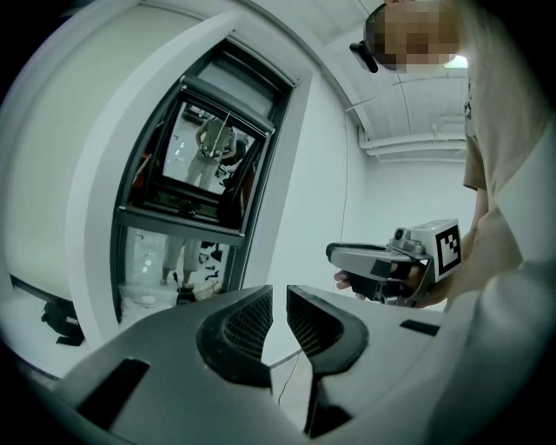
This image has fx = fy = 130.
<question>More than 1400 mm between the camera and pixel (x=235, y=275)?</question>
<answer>no</answer>
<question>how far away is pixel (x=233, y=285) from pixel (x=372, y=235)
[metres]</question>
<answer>1.789 m</answer>
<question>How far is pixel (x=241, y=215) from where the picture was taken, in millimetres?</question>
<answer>928 mm</answer>
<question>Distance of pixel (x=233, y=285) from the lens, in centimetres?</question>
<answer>87.4 cm</answer>
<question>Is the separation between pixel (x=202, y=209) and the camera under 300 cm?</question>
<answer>yes</answer>
